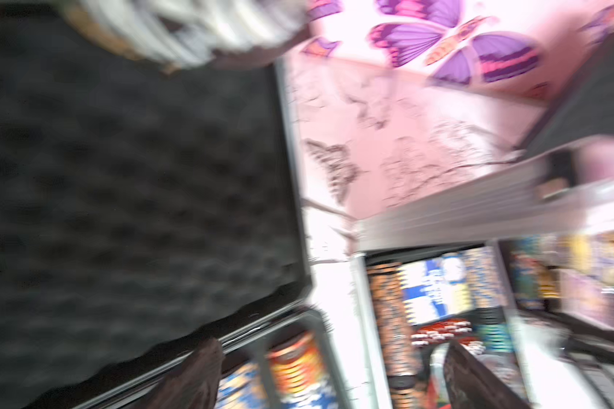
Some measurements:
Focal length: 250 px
**Question:** to reach the big lid at (127,190) the gripper should move how much each direction in its frame
[m] Roughly is fine.
**Answer:** 0.12 m to the left, 0.03 m up and 0.08 m forward in the gripper frame.

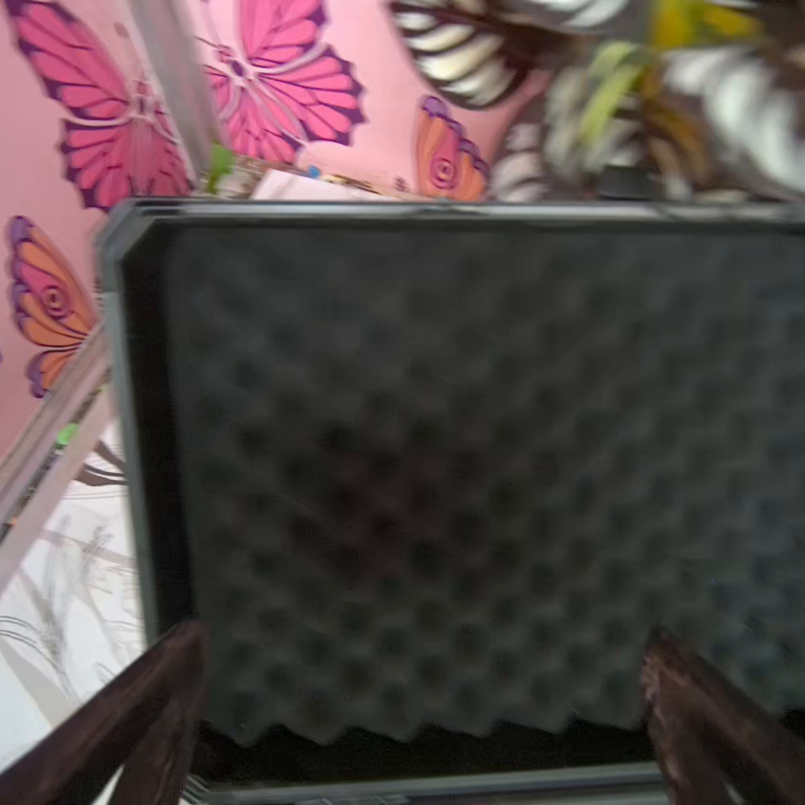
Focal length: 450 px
**Question:** to reach the plant at (779,104) the gripper should move how much each direction in its frame
[m] Roughly is fine.
**Answer:** 0.10 m to the right, 0.10 m up and 0.09 m forward in the gripper frame.

